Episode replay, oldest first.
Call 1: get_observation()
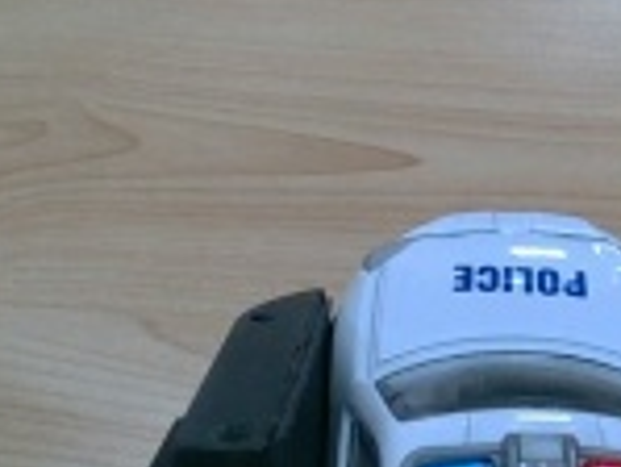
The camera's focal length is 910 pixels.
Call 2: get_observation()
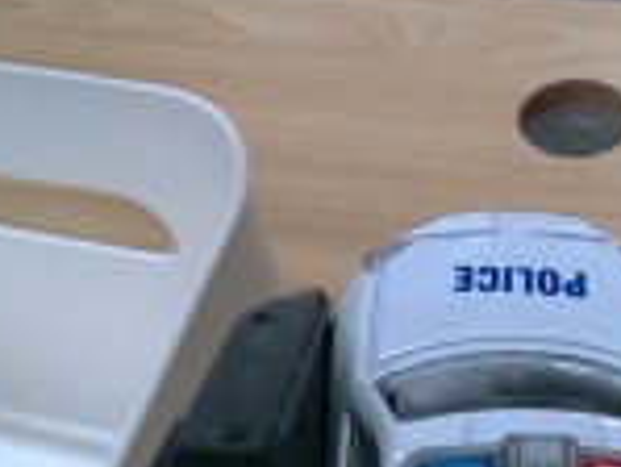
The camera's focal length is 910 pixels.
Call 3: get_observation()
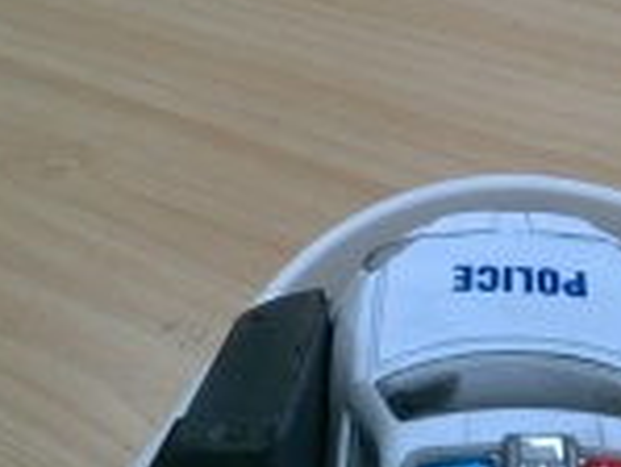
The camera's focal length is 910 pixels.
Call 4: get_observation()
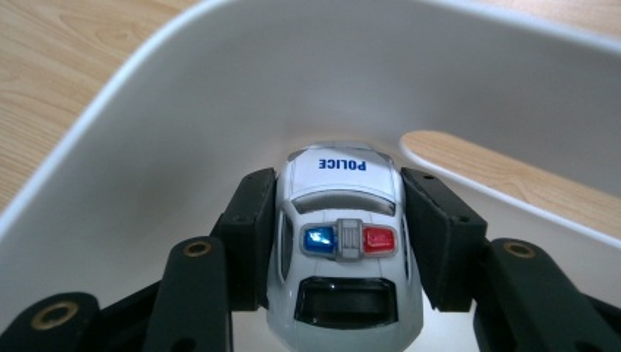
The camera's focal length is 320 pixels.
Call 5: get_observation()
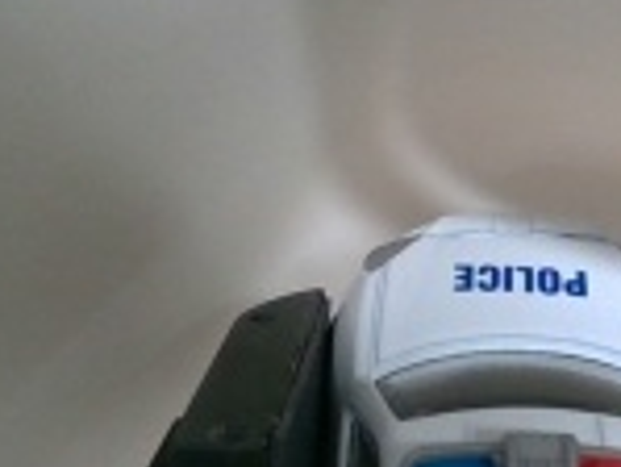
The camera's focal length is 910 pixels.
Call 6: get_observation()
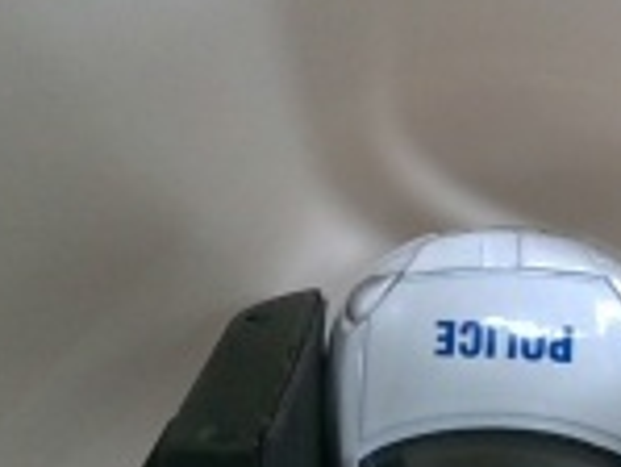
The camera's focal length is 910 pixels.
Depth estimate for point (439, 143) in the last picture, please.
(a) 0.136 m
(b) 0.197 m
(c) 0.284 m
(a)
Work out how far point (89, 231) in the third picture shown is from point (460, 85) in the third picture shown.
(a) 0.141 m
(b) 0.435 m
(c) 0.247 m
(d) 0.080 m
(a)
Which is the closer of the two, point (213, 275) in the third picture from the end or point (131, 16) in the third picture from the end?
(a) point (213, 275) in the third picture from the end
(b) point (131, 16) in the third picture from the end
(a)
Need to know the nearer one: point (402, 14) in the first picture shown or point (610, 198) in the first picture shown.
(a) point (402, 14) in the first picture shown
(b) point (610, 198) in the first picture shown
(b)
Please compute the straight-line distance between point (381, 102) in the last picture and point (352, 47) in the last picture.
0.010 m
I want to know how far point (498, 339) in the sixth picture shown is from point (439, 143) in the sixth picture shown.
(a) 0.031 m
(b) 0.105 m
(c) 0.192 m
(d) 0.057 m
(d)
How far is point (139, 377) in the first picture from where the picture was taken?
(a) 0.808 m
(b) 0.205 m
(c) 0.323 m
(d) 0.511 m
(b)
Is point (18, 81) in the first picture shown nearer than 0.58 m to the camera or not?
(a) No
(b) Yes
(b)
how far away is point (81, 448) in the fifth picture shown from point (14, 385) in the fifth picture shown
0.015 m
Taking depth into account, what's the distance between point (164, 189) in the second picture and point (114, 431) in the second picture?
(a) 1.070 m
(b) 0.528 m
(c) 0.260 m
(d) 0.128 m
(d)
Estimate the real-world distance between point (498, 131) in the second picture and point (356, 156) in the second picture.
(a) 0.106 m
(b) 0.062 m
(b)
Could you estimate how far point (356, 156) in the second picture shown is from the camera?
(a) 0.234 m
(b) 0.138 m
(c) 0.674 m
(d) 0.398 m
(d)
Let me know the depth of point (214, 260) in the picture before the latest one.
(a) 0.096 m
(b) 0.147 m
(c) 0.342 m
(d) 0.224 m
(b)
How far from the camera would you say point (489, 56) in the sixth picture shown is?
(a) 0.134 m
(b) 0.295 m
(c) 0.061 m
(a)
